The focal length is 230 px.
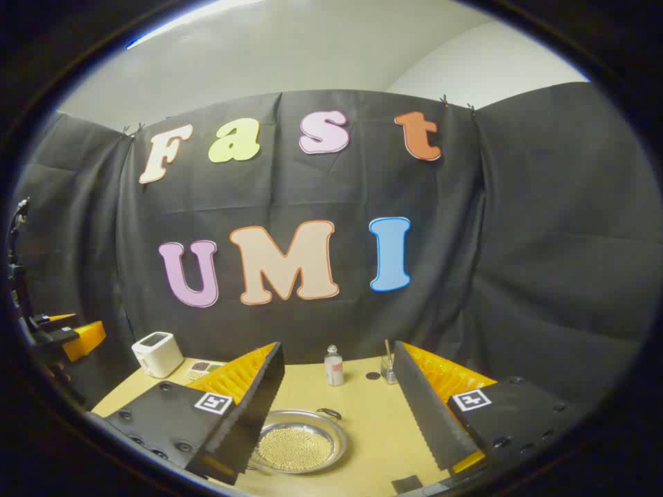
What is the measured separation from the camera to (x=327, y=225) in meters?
0.811

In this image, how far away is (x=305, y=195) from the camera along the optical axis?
803mm

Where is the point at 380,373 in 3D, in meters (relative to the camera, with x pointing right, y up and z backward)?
(0.186, -0.543, -0.705)

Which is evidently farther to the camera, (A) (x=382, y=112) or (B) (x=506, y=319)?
(A) (x=382, y=112)

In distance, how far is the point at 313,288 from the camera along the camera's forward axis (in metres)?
0.815

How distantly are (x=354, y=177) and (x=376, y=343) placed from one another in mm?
781

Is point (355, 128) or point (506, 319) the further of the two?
point (355, 128)

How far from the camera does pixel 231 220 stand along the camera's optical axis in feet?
2.570

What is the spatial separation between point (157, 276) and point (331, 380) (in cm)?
87.7

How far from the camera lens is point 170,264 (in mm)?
762

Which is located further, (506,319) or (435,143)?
(435,143)

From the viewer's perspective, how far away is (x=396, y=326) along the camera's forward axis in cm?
84.7

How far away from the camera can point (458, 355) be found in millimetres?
804

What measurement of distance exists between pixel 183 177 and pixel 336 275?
819 mm

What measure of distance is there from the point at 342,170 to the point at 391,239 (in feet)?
1.173

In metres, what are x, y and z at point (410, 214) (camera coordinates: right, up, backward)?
(0.315, 0.156, -0.834)

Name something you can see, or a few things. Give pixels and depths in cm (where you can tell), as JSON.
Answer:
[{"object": "shallow silver pot", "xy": [298, 447]}, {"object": "small bottle", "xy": [333, 366], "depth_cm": 63.2}, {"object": "yellow table", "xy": [372, 420], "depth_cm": 44.4}, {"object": "white toaster", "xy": [158, 353]}, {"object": "small dark handle", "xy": [329, 412], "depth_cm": 48.1}, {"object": "stick", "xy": [388, 350]}]

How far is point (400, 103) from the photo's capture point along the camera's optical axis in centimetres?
79.6
